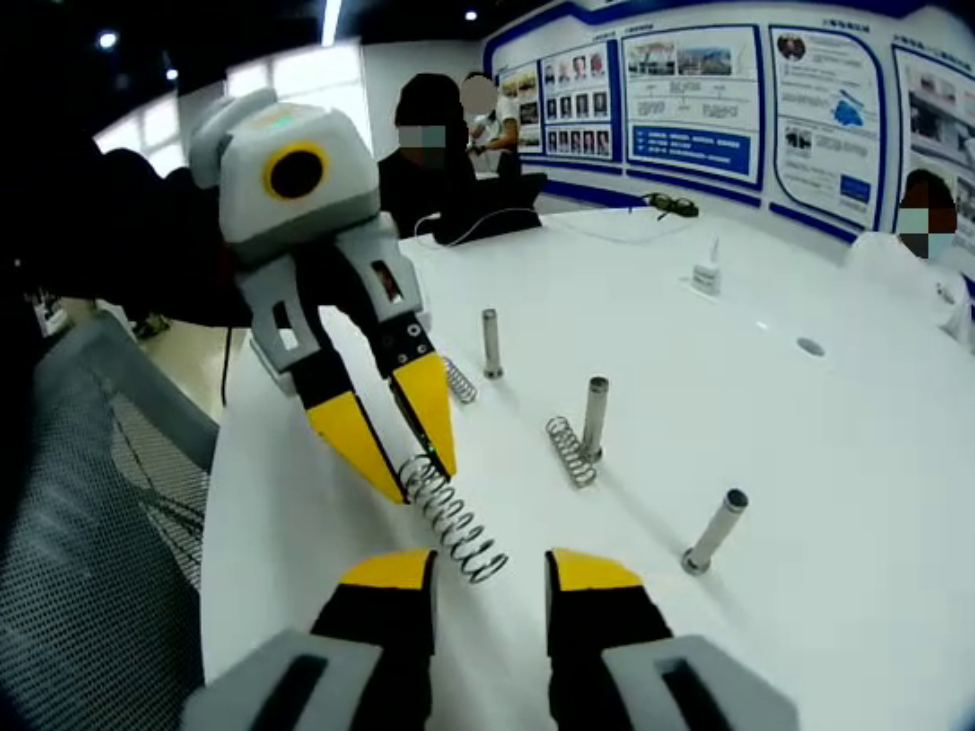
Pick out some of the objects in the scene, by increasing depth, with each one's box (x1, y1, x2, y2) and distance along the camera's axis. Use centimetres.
- silver metal pin: [681, 489, 749, 575]; 15.3 cm
- silver metal pin: [582, 377, 609, 463]; 20.1 cm
- silver metal pin: [481, 309, 503, 379]; 30.4 cm
- small white bottle: [691, 237, 720, 296]; 42.5 cm
- black laptop: [433, 174, 548, 246]; 67.8 cm
- black glasses: [643, 192, 698, 219]; 91.2 cm

